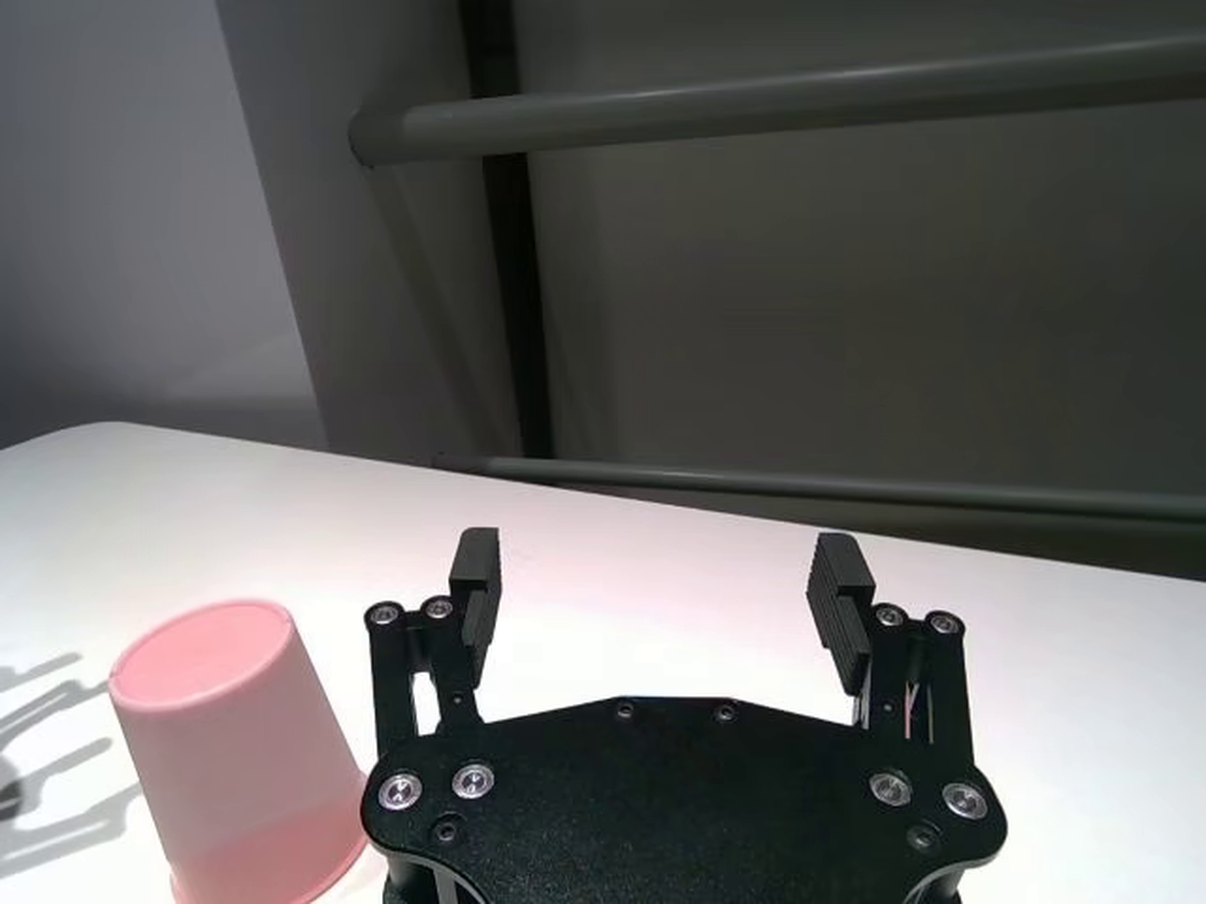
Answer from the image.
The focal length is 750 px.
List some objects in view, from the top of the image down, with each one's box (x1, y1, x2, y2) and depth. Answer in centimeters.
gray metal rail: [349, 32, 1206, 166], 49.6 cm
gray metal rail: [435, 456, 1206, 524], 63.7 cm
pink plastic cup: [109, 601, 366, 904], 21.2 cm

